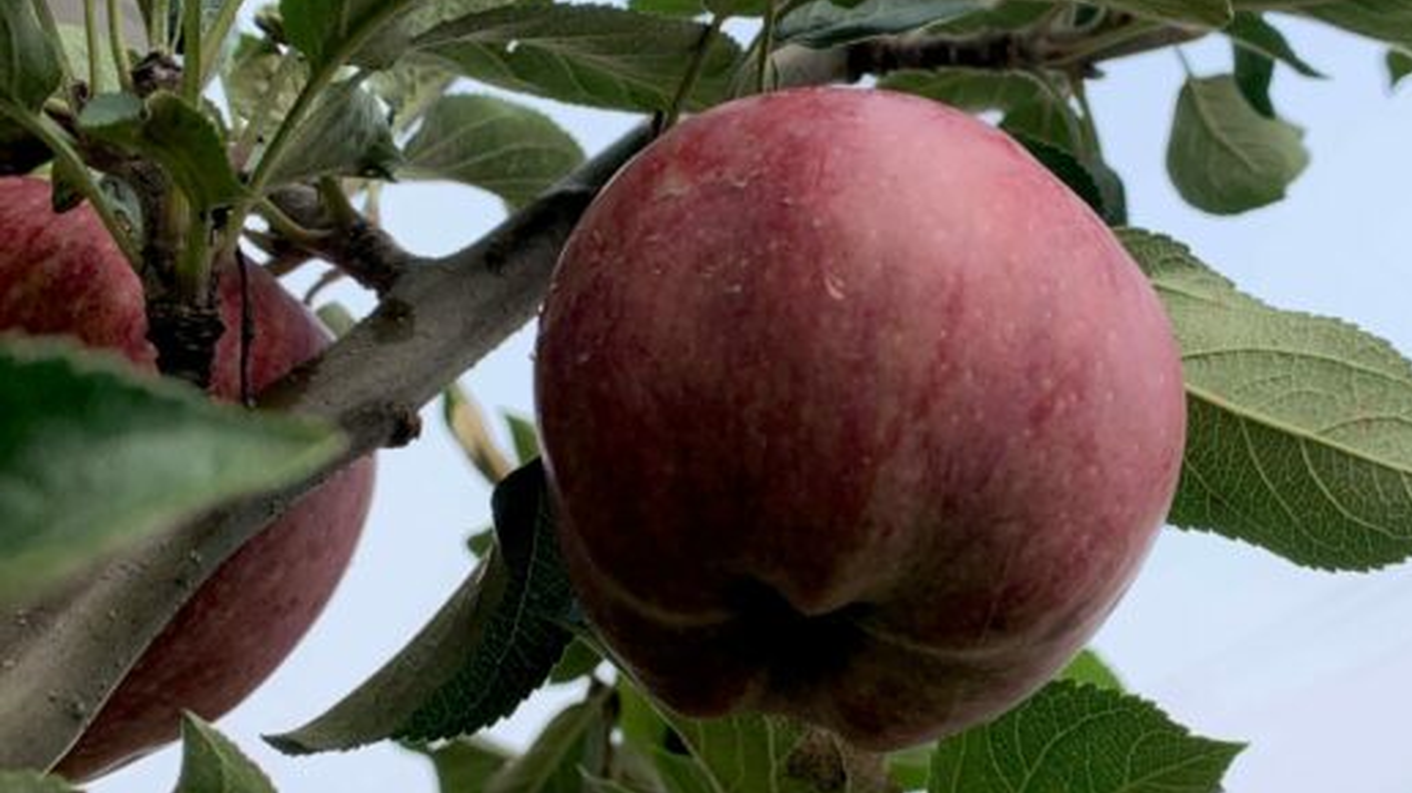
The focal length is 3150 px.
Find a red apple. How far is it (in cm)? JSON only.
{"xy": [849, 417], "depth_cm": 36.2}
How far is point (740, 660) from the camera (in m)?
0.39
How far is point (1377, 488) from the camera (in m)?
0.43
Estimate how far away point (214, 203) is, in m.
0.36
